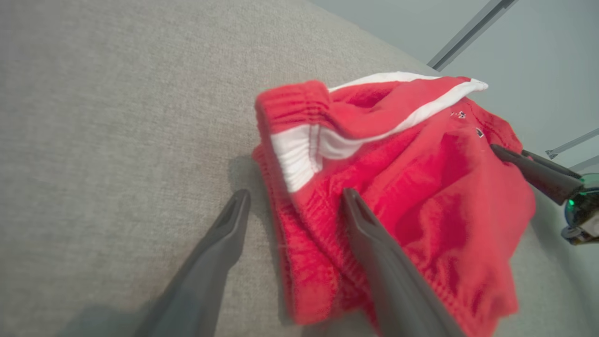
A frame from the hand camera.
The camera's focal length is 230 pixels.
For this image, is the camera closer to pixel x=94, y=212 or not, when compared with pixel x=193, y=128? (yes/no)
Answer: Yes.
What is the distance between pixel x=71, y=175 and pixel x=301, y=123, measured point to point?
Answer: Around 8.3 centimeters.
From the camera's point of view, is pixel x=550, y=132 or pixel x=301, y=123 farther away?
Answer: Pixel x=550, y=132.
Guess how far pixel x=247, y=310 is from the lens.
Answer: Around 8.6 centimeters.
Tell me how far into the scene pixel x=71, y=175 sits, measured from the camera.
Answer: Around 7.7 centimeters.
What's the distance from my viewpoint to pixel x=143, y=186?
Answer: Around 8.7 centimeters.
